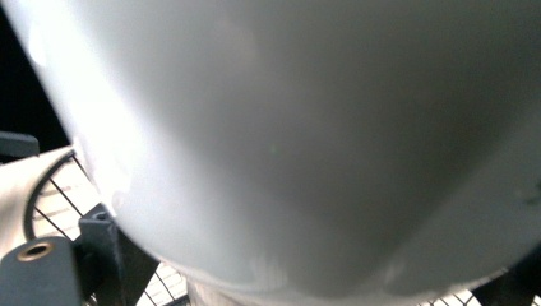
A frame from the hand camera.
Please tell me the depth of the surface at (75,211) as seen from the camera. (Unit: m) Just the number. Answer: 0.309
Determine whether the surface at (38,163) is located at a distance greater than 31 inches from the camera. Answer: No.
